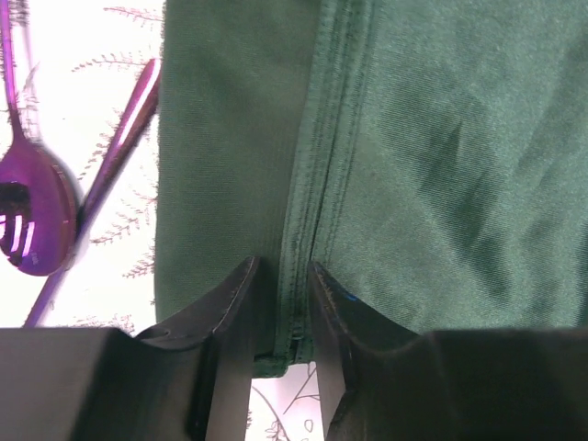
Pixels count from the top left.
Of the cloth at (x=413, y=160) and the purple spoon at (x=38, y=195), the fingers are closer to the cloth.
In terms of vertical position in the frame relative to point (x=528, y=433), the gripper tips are further up.
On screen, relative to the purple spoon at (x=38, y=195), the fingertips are lower.
